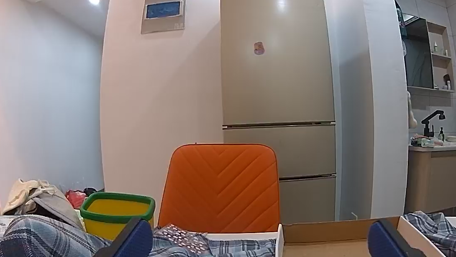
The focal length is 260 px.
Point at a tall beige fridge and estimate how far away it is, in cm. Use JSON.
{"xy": [276, 61], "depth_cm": 111.0}
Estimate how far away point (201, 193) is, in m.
0.74
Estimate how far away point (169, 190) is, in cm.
75.2
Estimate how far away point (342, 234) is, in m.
0.44
